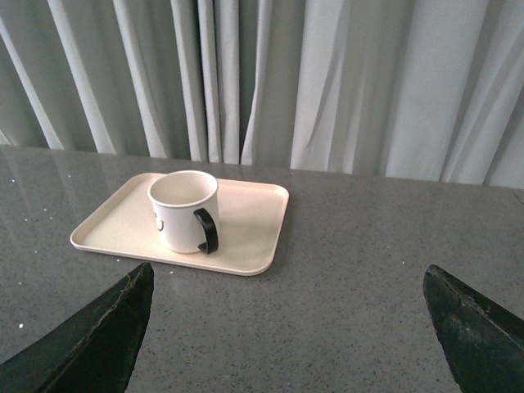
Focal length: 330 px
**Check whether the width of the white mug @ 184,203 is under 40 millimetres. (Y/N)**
N

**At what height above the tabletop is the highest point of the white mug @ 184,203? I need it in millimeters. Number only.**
91

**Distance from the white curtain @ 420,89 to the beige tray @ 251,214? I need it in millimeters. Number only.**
346

